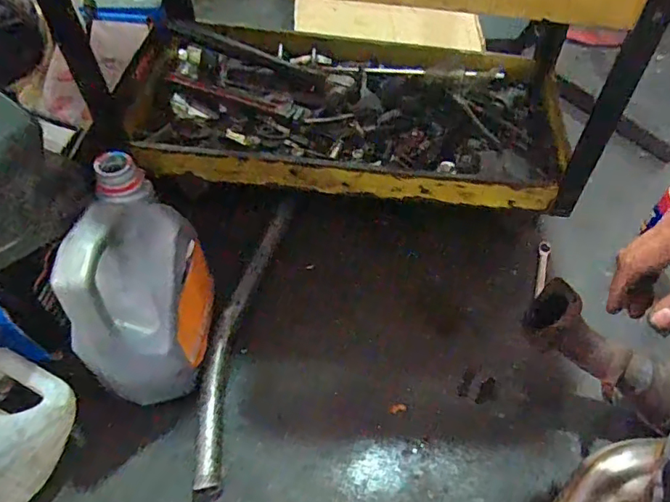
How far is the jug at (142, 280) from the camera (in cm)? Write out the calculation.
Edge pixels: (99, 156), (180, 399)
Real span ≈ 29.4 cm
Span in the image = √((180 - 99)² + (399 - 156)²) = 256 px
Focal length ≈ 520 px
Depth = focal length · real span / span in the image = 520 · 29.4 / 256 = 59.7 cm
